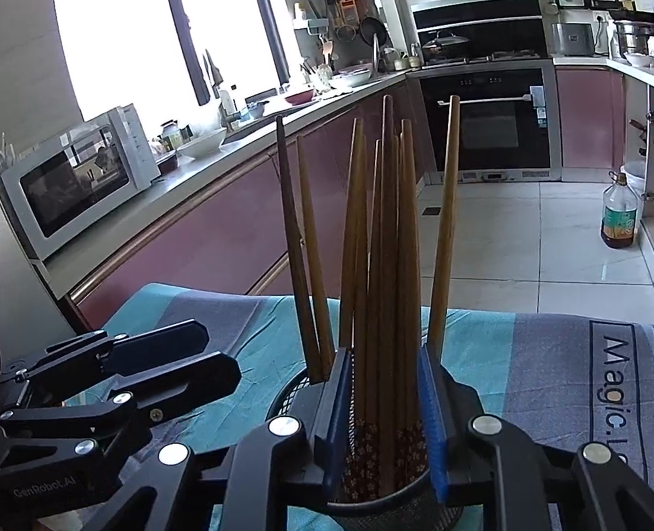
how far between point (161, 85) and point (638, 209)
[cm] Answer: I get 231.9 cm.
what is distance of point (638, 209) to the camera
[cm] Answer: Depth: 118.4 cm.
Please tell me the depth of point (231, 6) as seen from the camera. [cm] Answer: 178.3 cm, roughly.
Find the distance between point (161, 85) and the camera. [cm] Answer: 147.9 cm or so.
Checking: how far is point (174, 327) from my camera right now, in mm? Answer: Around 203 mm.
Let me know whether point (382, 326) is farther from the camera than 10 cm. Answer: yes
